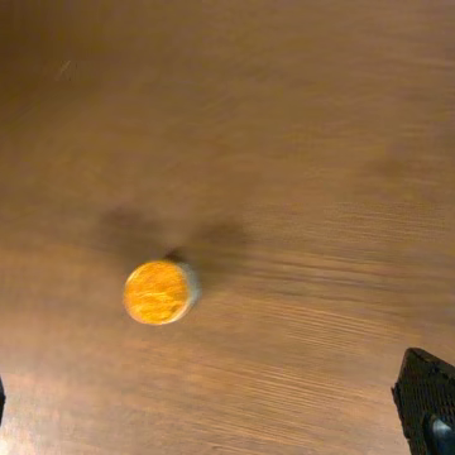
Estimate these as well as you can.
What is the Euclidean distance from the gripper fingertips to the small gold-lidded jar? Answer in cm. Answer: I'd put it at 16.8 cm.
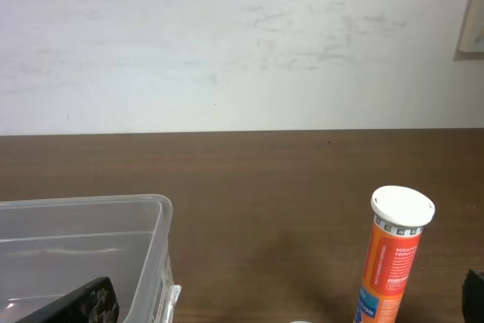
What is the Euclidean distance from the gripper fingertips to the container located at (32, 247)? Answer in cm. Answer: I'd put it at 26.1 cm.
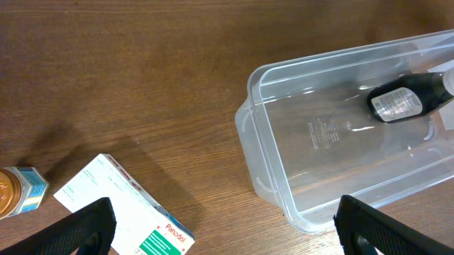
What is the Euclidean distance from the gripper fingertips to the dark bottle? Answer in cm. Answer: I'd put it at 26.5 cm.
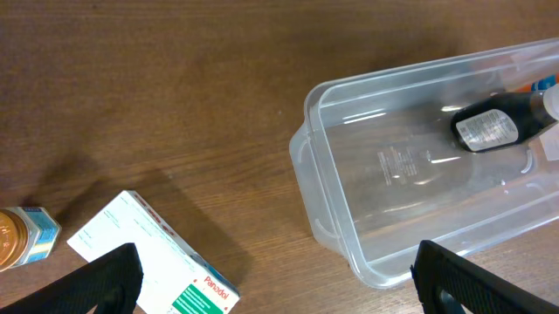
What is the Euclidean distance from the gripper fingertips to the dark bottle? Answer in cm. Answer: I'd put it at 26.4 cm.
